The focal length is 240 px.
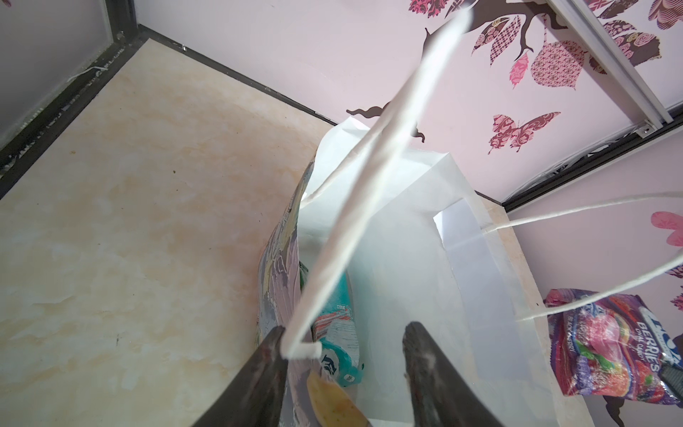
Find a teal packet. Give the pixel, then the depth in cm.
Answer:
[333, 318], 29.3 cm

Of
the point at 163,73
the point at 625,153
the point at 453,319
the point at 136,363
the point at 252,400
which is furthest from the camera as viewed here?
the point at 625,153

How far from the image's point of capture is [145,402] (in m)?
0.24

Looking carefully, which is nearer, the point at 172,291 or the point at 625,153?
the point at 172,291

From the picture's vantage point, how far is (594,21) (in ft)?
1.45

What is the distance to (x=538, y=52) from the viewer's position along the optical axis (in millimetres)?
525

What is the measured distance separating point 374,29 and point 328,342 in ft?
1.74

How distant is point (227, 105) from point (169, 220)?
0.24 m

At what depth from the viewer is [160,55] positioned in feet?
1.43

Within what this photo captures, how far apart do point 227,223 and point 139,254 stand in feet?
0.34

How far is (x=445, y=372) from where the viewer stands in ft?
0.22

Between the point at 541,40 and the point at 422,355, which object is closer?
the point at 422,355

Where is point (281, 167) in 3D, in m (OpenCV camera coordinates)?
(-0.121, -0.064, 0.456)

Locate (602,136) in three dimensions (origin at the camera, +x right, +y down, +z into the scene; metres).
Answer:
(0.766, -0.184, 0.707)

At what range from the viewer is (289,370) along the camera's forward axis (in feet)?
0.35

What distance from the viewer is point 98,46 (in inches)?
16.61

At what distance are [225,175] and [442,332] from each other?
0.37 m

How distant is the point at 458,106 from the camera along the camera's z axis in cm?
63.1
